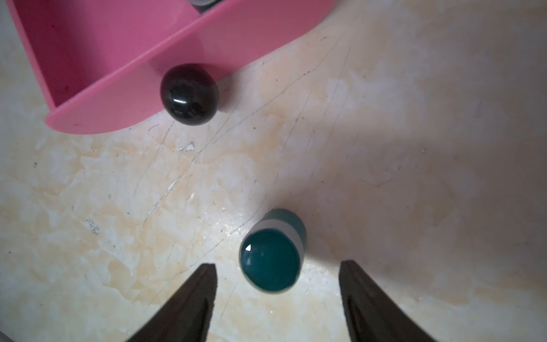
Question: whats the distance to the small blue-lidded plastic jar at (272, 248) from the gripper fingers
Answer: approximately 1.3cm

